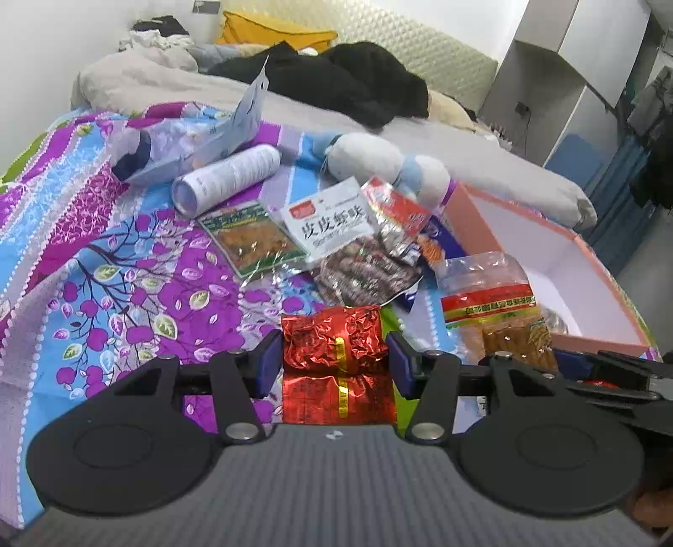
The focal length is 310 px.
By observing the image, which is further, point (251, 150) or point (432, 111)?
point (432, 111)

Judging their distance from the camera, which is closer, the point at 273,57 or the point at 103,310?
the point at 103,310

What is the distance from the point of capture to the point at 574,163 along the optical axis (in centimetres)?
149.8

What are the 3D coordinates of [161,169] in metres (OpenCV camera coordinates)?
(-0.233, -0.126, 0.359)

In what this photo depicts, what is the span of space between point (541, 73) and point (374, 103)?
189.7cm

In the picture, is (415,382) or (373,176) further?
(373,176)

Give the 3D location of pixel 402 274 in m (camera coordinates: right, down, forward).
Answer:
(0.079, 0.013, 0.372)

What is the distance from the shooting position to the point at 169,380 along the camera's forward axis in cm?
7.7

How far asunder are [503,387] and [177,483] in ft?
0.27

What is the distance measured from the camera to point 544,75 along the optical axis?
64.17 inches

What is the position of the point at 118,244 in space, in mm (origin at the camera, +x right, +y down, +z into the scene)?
(-236, -21, 281)

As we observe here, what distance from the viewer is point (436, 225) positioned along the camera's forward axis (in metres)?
0.45

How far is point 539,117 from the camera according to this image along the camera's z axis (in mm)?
1749

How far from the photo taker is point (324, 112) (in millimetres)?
727

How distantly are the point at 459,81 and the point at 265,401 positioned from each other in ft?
7.14

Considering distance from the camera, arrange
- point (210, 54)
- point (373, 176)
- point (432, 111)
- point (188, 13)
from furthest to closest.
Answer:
point (188, 13) > point (432, 111) > point (210, 54) > point (373, 176)

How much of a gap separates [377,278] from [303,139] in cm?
35.7

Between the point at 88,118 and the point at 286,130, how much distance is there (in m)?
0.45

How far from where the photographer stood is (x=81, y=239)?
28.2 cm

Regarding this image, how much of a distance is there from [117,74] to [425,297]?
0.84m

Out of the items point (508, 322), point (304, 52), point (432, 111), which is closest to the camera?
point (508, 322)

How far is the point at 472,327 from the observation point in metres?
0.18

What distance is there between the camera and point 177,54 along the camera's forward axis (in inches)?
27.57
